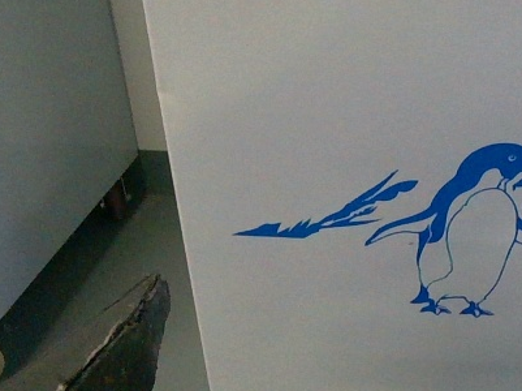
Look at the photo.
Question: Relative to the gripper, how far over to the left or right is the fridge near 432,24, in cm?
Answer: Around 4.2 cm to the right.

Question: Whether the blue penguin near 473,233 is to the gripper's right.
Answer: yes

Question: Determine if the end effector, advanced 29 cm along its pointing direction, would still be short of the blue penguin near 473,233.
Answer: no

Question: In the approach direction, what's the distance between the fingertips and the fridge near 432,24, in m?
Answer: The fridge near 432,24: 0.179 m.

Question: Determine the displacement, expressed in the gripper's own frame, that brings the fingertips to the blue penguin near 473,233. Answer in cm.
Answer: You'd move 7.9 cm to the right, 11.1 cm down and 18.0 cm forward.

